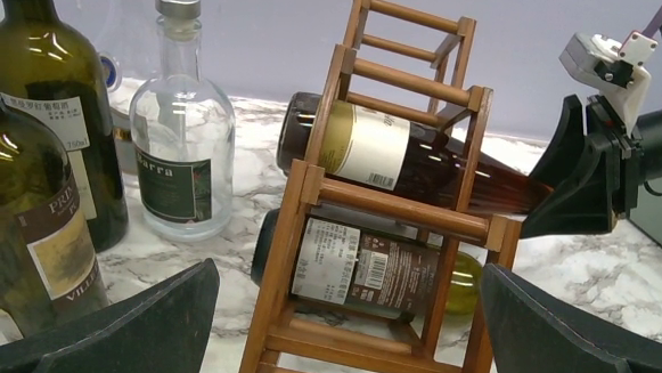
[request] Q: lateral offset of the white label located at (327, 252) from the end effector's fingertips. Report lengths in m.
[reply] From here, 0.027 m left.
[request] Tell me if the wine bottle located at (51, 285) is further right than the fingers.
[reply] No.
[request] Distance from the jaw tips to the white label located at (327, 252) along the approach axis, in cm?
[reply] Looks like 13.2 cm.
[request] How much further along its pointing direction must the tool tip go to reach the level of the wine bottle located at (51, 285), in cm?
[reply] 7.5 cm from the fingertips.
